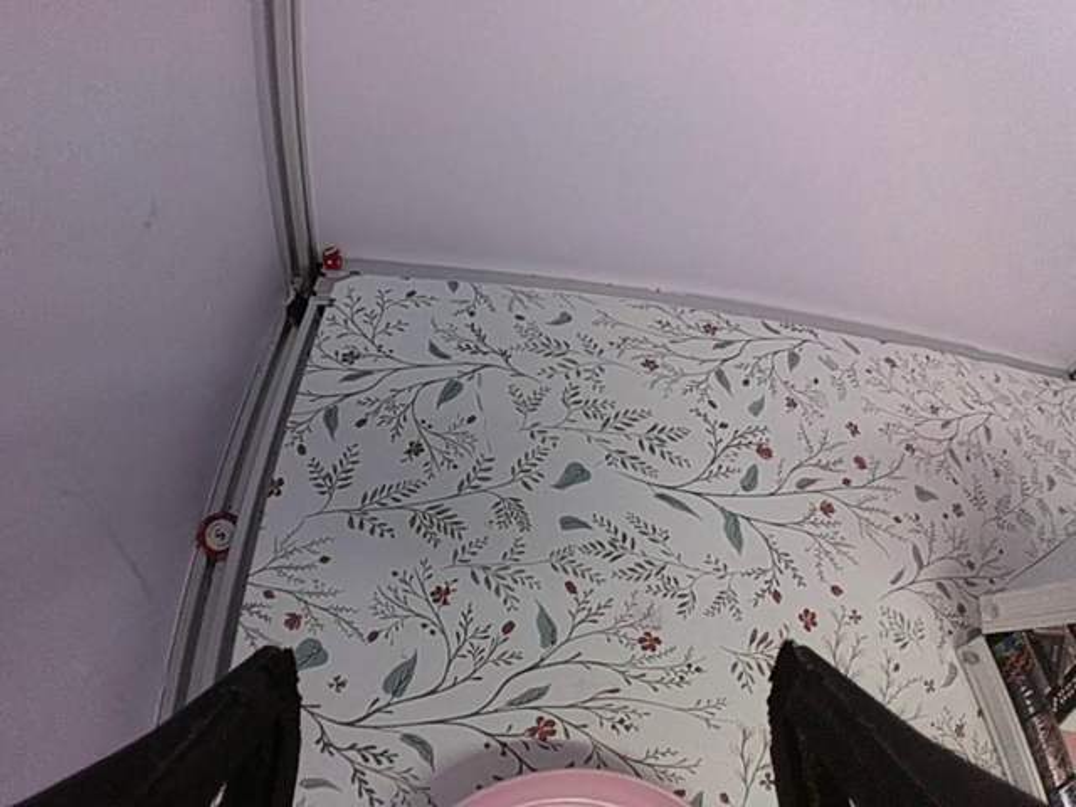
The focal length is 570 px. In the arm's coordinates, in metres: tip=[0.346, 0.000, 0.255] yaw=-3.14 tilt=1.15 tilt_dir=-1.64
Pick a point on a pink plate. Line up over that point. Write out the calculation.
Pink plate: pixel (574, 780)
Where the gripper would land: (469, 764)
Offset right in the picture ≈ 0.056 m
Offset up in the picture ≈ -0.010 m
Picture right, in the arm's axes = (cos(yaw), sin(yaw)) = (cos(-3.14), sin(-3.14)) = (-1.000, -0.002)
Picture up, in the arm's axes = (-sin(yaw), cos(yaw)) = (0.002, -1.000)
Move = offset right × picture right + offset up × picture up = 0.056 × (-1.000, -0.002) + (-0.010) × (0.002, -1.000) = (-0.056, 0.010) m
New position = tip + move = (0.346, 0.000) + (-0.056, 0.010) = (0.290, 0.010) m
Length of the move = √((-0.056)² + 0.010²) = 0.057 m
Already lined up (within 0.02 m)? 0.057 ≥ 0.02, so no
